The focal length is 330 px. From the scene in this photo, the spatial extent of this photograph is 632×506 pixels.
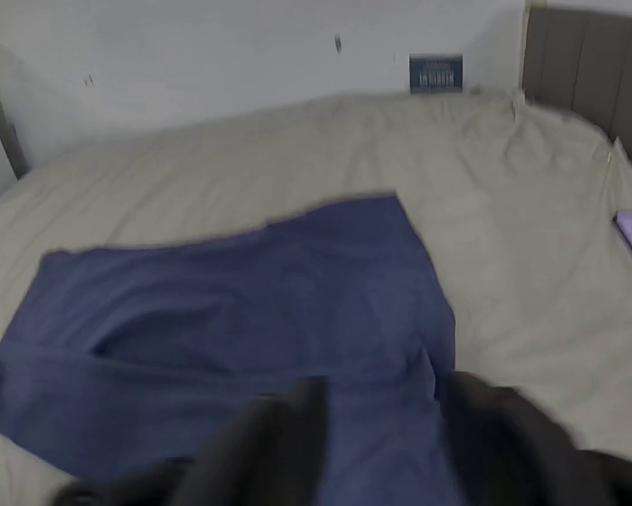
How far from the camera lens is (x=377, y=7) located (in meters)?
0.810

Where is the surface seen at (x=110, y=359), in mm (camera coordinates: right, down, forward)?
(-241, 121, 330)

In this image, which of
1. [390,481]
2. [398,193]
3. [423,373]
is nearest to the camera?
[390,481]

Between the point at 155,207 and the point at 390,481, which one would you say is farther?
the point at 155,207

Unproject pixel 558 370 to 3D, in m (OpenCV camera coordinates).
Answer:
(0.204, 0.108, 0.225)

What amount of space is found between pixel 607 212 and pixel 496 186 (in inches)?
6.81

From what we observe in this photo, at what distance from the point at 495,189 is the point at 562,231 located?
4.95 inches

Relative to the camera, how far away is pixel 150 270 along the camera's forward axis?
0.424m

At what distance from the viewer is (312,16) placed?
0.850 m

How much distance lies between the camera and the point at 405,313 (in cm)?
29.7

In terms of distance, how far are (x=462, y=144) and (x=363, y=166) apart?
19.9cm

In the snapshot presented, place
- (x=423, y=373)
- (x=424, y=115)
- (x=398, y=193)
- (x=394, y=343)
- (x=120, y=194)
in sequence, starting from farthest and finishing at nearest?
(x=424, y=115) → (x=120, y=194) → (x=398, y=193) → (x=394, y=343) → (x=423, y=373)

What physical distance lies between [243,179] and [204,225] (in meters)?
0.140

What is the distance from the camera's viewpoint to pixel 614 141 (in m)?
0.422

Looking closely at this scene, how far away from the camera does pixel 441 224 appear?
39.7cm

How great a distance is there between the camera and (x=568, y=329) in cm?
24.6

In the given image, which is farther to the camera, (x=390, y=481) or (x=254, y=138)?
(x=254, y=138)

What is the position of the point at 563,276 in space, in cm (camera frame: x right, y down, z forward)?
(26.4, 3.0, 28.9)

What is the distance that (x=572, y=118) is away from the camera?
0.509m

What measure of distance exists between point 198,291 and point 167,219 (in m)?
0.209

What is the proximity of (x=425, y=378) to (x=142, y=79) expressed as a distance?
50.41 inches

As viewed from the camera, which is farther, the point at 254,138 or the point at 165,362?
the point at 254,138

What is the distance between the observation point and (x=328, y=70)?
3.138 ft
